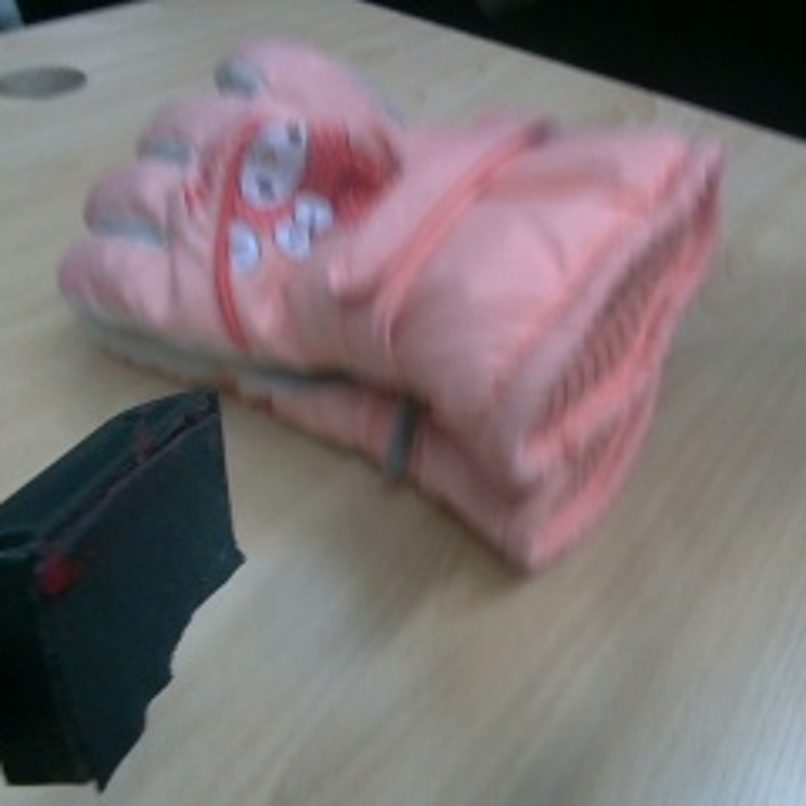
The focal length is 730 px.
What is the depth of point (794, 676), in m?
0.19
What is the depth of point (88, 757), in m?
0.07
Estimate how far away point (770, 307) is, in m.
0.30
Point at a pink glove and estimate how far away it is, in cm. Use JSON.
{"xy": [424, 280], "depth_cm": 16.7}
